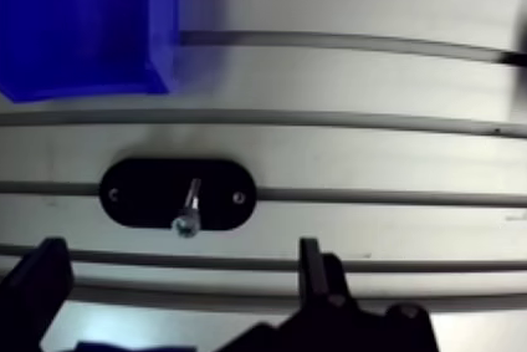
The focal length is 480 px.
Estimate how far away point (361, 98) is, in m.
0.293
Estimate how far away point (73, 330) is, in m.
0.328
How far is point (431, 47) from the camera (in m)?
0.291
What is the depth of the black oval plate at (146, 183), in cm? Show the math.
Actual size ≈ 10.3 cm
Opposite edges: (99, 193), (256, 195)
Size in pixels = √((256 - 99)² + (195 - 193)²) = 157 px
Depth = focal length × actual size / size in pixels = 480 × 10.3 / 157 = 31.5 cm
